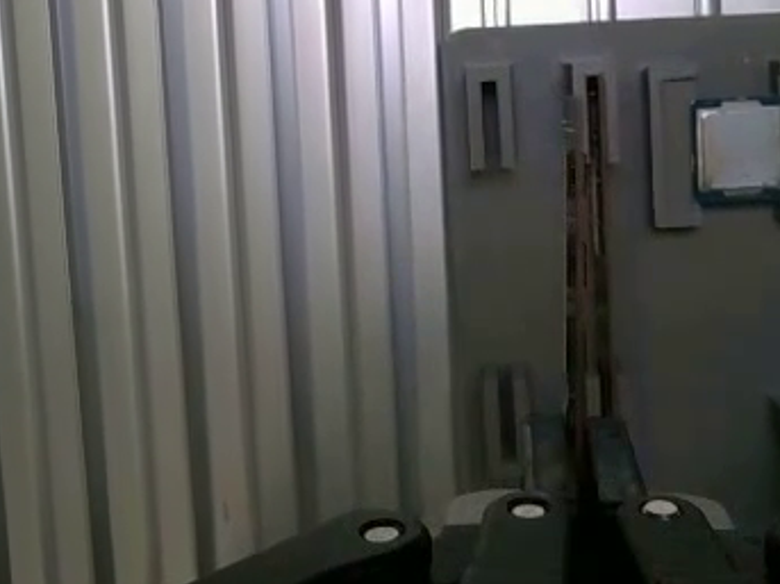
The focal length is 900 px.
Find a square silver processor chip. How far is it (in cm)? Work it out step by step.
Pixel: (742, 137)
Opposite edges: (740, 100), (744, 197)
Size in the image = sqrt((744 - 740)**2 + (197 - 100)**2) = 97 px
Real size ~ 3.4 cm
Distance from the camera = focal length * real size / size in the image = 900 * 3.4 / 97 = 31.5 cm
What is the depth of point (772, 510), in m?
0.336
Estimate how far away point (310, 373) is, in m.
0.337
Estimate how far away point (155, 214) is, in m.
0.330
